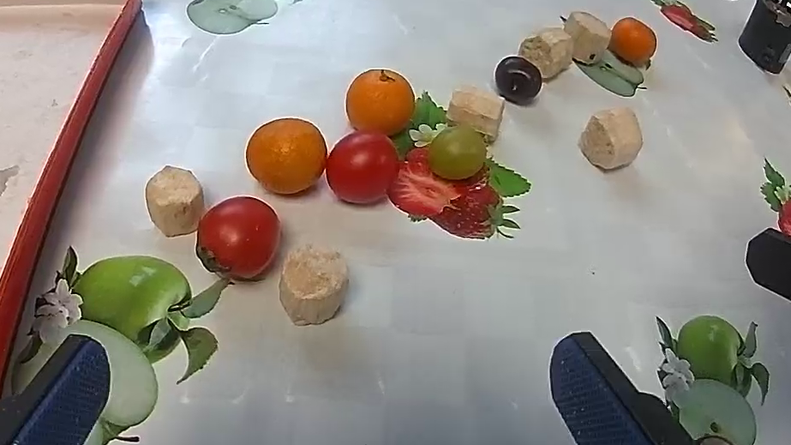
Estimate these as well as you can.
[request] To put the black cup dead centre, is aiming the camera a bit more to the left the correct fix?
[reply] no
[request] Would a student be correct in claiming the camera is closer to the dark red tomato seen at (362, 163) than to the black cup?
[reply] yes
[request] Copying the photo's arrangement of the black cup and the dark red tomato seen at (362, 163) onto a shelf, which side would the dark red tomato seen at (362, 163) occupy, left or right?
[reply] left
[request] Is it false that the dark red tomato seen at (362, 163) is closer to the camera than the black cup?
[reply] no
